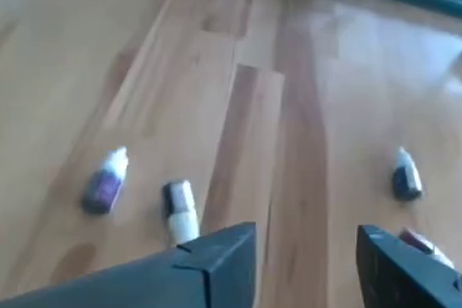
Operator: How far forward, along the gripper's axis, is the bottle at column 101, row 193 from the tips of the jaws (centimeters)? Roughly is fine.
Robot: 13 cm
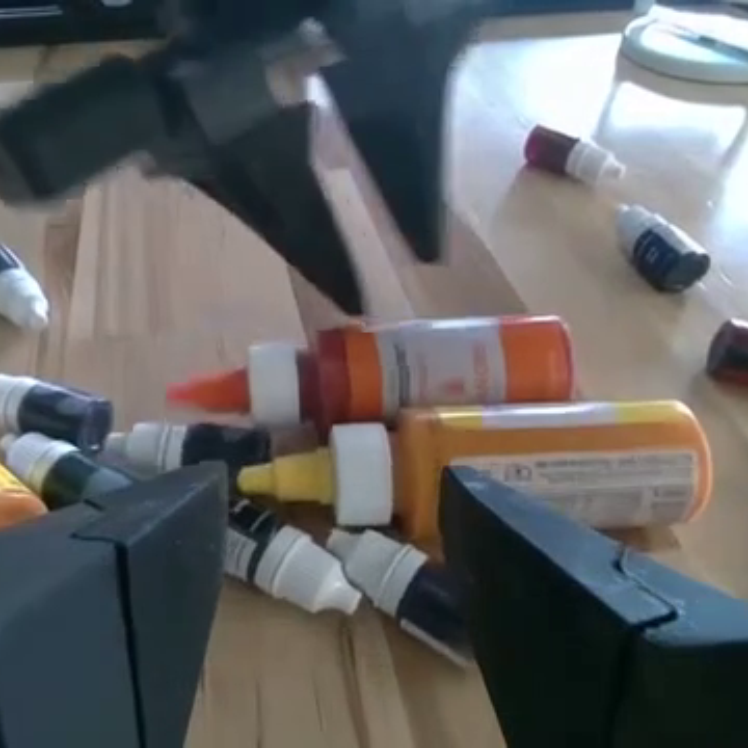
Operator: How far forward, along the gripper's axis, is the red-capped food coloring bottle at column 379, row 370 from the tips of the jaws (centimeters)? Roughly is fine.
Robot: 8 cm
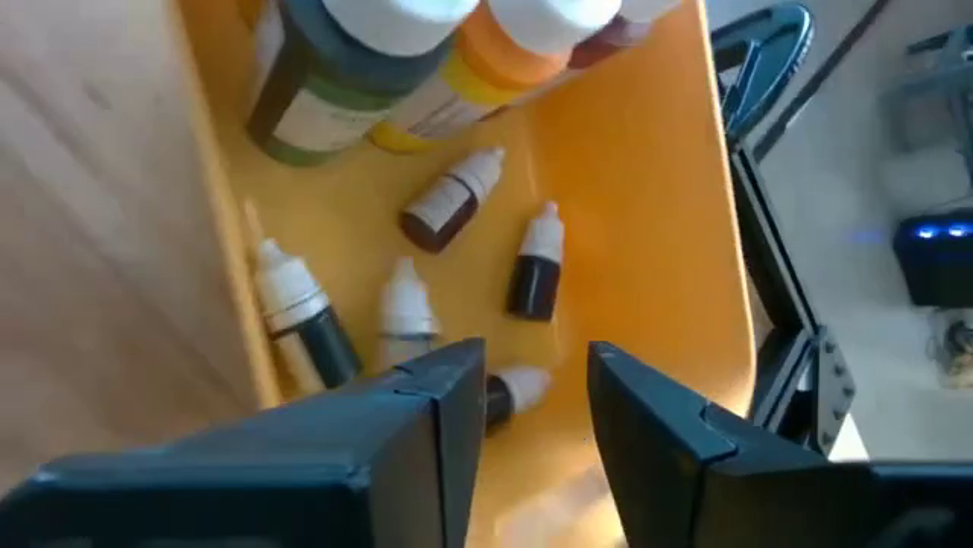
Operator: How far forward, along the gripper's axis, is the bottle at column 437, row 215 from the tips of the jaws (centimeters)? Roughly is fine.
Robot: 7 cm
